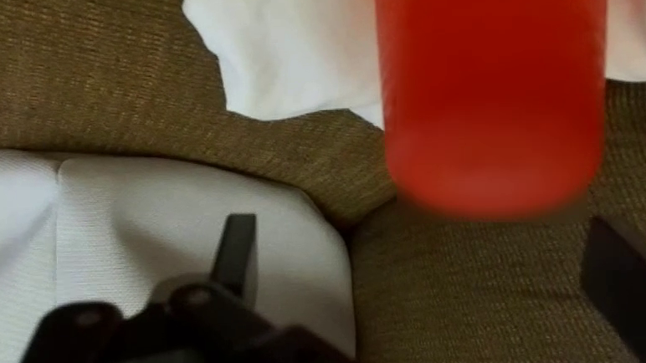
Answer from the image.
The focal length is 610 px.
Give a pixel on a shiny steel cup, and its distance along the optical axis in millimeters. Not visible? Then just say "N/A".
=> N/A
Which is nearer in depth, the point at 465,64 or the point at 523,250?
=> The point at 465,64
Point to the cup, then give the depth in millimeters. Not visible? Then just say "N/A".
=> 493,36, 159 mm
